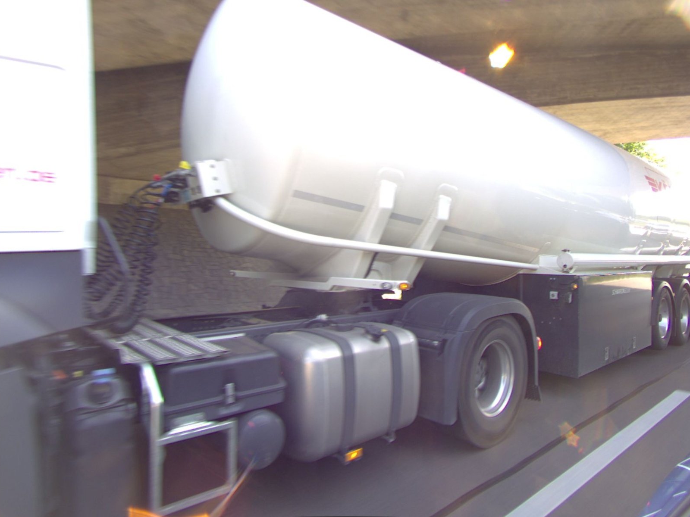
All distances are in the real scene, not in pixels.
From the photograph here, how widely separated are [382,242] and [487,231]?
4.19 ft

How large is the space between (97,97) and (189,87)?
0.39 m

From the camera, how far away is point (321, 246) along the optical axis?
3.36 meters

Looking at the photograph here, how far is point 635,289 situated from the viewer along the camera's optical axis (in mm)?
5550

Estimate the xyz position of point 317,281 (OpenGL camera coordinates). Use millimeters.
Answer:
(-257, -210, -4060)

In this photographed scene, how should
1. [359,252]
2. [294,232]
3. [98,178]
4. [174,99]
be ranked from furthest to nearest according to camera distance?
[294,232], [359,252], [174,99], [98,178]

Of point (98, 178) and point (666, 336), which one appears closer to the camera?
point (98, 178)

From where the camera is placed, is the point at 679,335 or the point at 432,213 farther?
the point at 679,335

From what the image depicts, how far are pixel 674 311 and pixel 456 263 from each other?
4980 mm

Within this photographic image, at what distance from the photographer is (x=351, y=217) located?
10.5 ft

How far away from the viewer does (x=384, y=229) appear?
11.3ft

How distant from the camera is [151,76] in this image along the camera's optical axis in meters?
1.81

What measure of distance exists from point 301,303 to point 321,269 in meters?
0.90

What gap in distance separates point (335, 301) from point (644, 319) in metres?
4.45

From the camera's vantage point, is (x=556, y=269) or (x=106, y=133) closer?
(x=106, y=133)

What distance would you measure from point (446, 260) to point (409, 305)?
1.25 meters

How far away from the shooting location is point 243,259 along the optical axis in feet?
6.90

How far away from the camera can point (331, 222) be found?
10.4 feet

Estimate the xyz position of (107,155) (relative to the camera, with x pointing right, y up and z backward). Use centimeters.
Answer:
(-95, 40, -172)

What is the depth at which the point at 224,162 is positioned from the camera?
205 centimetres

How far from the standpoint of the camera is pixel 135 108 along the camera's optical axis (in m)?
1.77

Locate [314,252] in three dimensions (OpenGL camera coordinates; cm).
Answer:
(-25, 5, -348)

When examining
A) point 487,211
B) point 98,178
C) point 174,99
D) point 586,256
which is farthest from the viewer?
point 586,256
